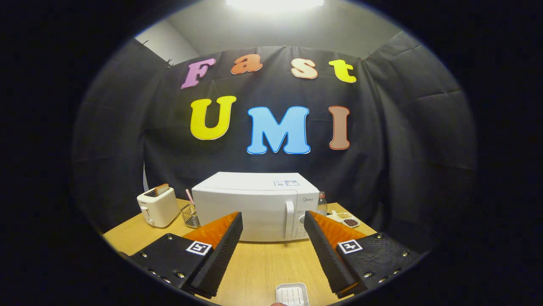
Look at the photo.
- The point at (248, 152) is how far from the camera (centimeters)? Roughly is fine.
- approx. 77 cm
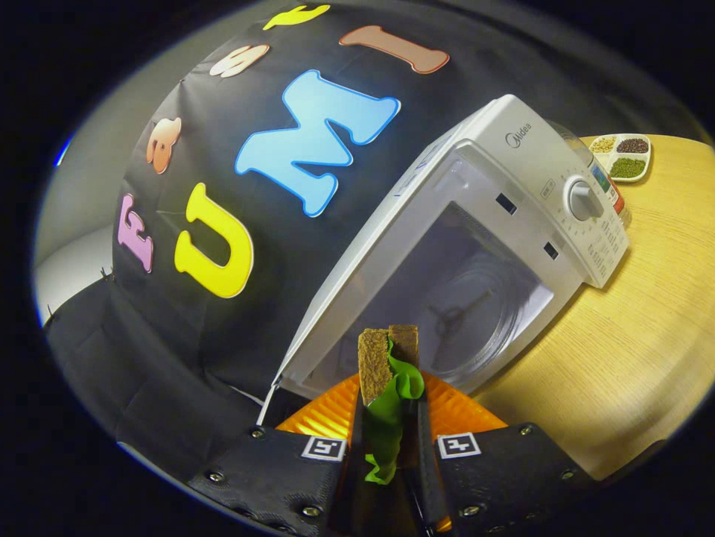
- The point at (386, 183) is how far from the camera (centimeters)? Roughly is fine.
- approx. 50 cm
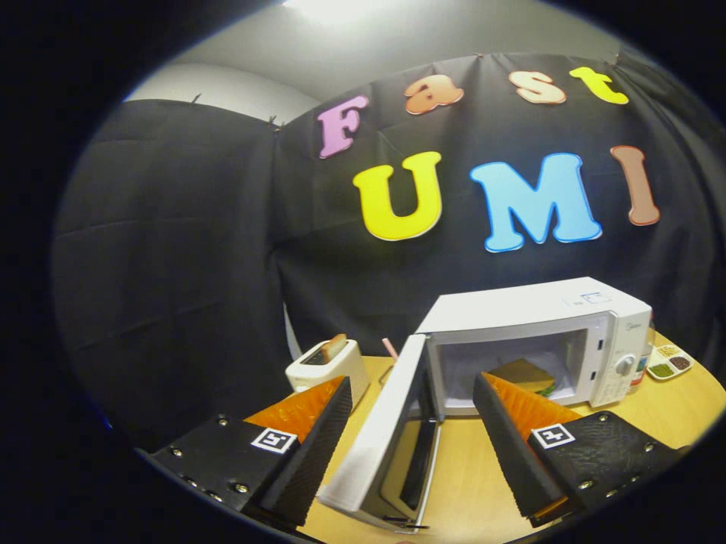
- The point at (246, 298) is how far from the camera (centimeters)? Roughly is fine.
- approx. 91 cm
